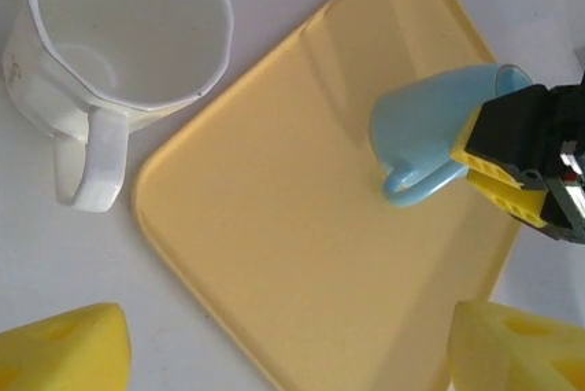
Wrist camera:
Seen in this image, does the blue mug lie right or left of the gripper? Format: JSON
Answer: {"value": "right"}
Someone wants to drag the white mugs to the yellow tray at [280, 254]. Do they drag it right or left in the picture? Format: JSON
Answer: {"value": "right"}
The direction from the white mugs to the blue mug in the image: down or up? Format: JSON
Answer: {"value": "down"}
